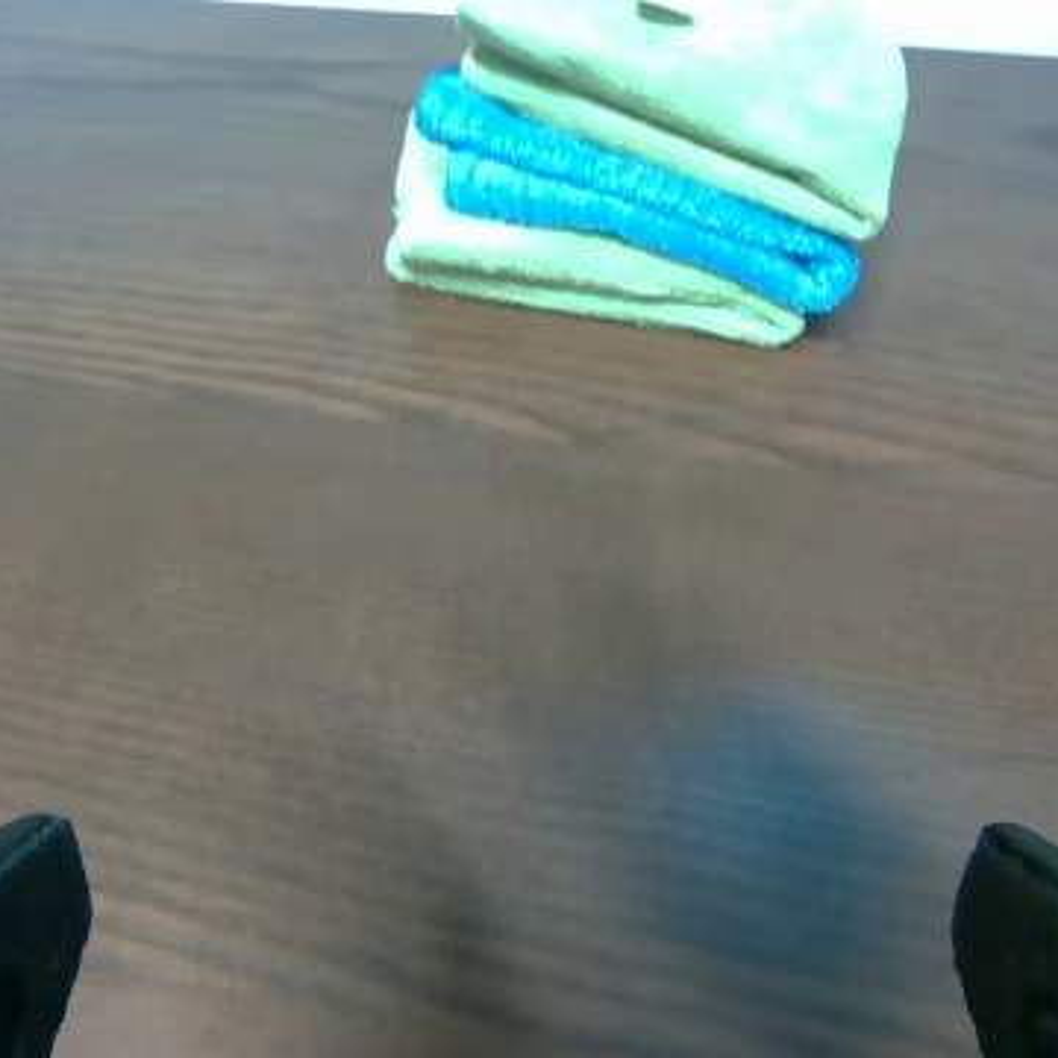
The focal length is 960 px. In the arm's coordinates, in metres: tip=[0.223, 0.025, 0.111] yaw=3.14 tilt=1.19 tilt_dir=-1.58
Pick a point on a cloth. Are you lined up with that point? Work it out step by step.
Cloth: pixel (536, 177)
Going straight down, the gripper lands: below the picture
Gap right in the picture: about 0.009 m
Gap up in the picture: about 0.265 m
Picture right, in the arm's axes = (cos(yaw), sin(yaw)) = (cos(3.14), sin(3.14)) = (-1.000, 0.002)
Picture up, in the arm's axes = (-sin(yaw), cos(yaw)) = (-0.002, -1.000)
Move = gap right * picture right + gap up * picture up = 0.009 * (-1.000, 0.002) + 0.265 * (-0.002, -1.000) = (-0.010, -0.265) m
Target = tip + move = (0.223, 0.025) + (-0.010, -0.265) = (0.213, -0.240) m
Length of the move = sqrt((-0.010)^2 + (-0.265)^2) = 0.265 m
Lined up (within 0.02 m)? 0.265 >= 0.02, so no
